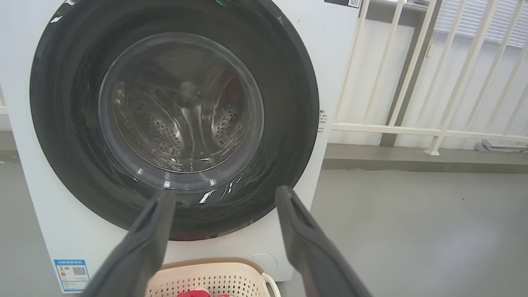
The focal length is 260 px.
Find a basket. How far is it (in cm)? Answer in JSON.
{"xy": [230, 276], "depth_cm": 59.9}
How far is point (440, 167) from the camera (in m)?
1.49
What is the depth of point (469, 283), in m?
0.72
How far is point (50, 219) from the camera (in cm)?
51.4
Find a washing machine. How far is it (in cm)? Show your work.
Pixel: (172, 66)
Endpoints: (12, 130), (328, 130)
Span in pixels = 328 - 12 = 316 px
True span ~ 57.4 cm
Distance = focal length * true span / span in pixels = 260 * 57.4 / 316 = 47.2 cm
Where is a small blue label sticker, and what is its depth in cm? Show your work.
Pixel: (72, 270)
Endpoints: (59, 278), (87, 270)
Span in pixels = sqrt((87 - 59)**2 + (278 - 270)**2) = 29 px
True span ~ 6.9 cm
Distance = focal length * true span / span in pixels = 260 * 6.9 / 29 = 61.9 cm
